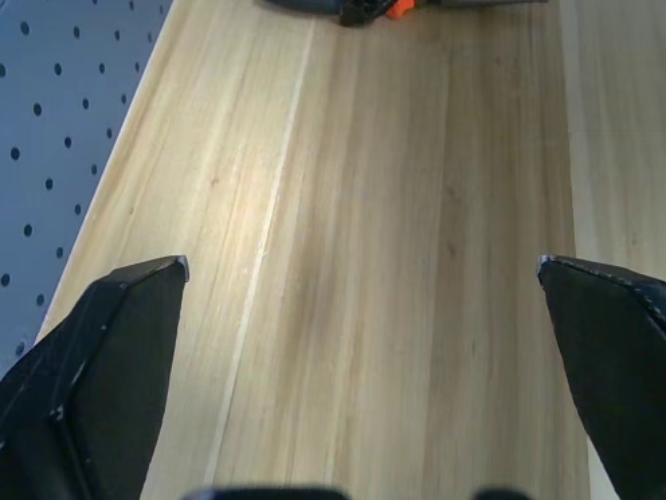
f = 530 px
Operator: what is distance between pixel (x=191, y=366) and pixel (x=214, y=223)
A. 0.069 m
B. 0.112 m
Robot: A
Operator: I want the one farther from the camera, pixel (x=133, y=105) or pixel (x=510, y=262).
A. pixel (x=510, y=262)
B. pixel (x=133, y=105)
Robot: B
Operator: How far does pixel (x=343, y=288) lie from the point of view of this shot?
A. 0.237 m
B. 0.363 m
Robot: A
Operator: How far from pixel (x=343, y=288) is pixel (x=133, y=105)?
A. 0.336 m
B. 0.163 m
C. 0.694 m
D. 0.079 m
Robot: B
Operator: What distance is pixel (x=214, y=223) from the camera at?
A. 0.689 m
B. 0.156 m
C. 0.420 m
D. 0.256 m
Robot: D
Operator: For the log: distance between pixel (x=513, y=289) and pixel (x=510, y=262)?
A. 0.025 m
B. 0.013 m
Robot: B
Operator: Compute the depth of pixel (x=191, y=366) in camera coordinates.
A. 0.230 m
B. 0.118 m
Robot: A
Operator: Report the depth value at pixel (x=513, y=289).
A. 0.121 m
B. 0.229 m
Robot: B
